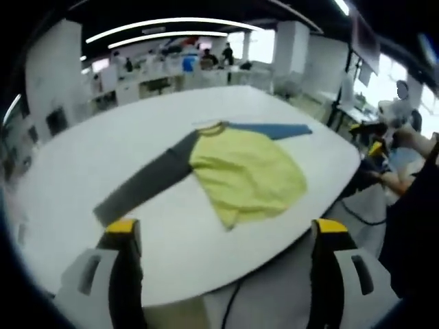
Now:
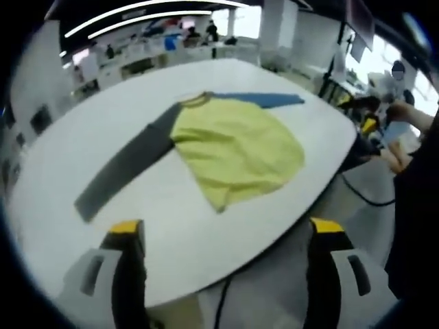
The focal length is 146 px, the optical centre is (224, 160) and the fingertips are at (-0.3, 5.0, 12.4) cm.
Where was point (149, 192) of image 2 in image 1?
[168, 208]
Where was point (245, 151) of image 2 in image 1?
[254, 179]
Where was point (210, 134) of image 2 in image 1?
[224, 163]
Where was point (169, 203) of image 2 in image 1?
[185, 219]
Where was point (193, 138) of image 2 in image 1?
[209, 166]
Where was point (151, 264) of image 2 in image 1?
[158, 269]
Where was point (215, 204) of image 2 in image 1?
[225, 222]
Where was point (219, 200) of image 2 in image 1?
[229, 220]
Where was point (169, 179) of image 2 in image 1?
[187, 199]
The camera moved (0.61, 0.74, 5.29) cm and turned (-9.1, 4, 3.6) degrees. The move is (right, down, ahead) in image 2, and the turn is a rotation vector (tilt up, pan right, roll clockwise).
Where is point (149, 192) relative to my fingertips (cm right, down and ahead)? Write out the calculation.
Same point in image 1: (168, 208)
Lens distortion: too large to triangulate
Depth ≈ 26.4 cm
Right of the camera ≈ -15.2 cm
Down from the camera ≈ 6.5 cm
From the fingertips = (right, down, depth) − fingertips = (-15.2, 6.5, 26.4) − (-0.3, 5.0, 12.4) = (-14.9, 1.5, 14.0) cm
Would the fingertips close on that exact spot? no
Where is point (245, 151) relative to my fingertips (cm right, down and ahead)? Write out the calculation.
Same point in image 1: (254, 179)
Lens distortion: small
With the camera's turn undone = (254, 179) rotated by (9.1, -4, -3.6) degrees = (244, 154)
Disparity in y = 154 − 151 = 3 px, too small to triangulate
Depth ≈ 34.2 cm
Right of the camera ≈ 4.8 cm
Down from the camera ≈ -2.2 cm
From the fingertips = (right, down, depth) − fingertips = (4.8, -2.2, 34.2) − (-0.3, 5.0, 12.4) = (5.1, -7.2, 21.8) cm
Would the fingertips close on that exact spot? no
